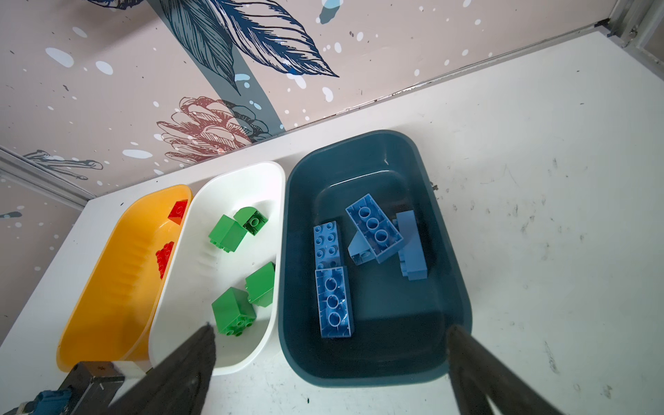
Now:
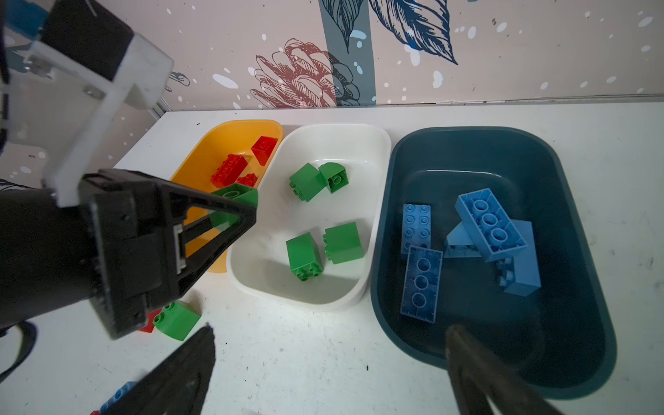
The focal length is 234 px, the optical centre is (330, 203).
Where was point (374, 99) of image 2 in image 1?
[281, 126]
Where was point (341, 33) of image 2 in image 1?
[226, 80]
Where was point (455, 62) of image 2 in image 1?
[336, 75]
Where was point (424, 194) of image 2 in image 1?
[334, 209]
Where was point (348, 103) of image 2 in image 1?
[260, 137]
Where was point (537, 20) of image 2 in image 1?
[385, 23]
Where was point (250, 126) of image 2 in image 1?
[163, 196]
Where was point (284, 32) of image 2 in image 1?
[174, 93]
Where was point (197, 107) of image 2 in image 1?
[121, 185]
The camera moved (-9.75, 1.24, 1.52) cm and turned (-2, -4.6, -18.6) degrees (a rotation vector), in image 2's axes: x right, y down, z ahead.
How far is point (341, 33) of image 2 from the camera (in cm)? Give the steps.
In image 1: (226, 80)
Lens distortion: small, but non-square pixels can throw off triangulation
Estimated depth ≈ 41.6 cm
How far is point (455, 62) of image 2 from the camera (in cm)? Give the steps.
In image 1: (336, 75)
Lens distortion: small, but non-square pixels can throw off triangulation
Estimated depth ≈ 39.5 cm
